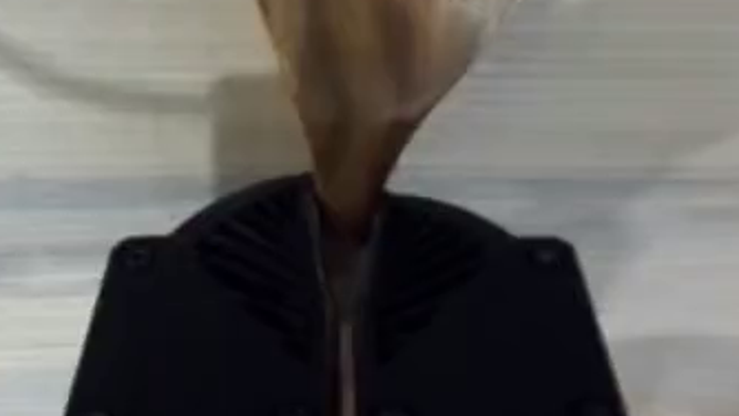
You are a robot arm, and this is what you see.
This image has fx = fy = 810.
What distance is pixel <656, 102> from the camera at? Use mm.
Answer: 232 mm.
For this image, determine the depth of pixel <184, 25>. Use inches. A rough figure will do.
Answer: 8 in.
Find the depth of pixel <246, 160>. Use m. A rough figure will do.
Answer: 0.22 m.
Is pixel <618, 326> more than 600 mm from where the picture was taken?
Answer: Nope.
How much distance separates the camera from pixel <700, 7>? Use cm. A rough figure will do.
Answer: 22 cm.
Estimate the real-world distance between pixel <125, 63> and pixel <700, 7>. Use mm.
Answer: 152 mm.
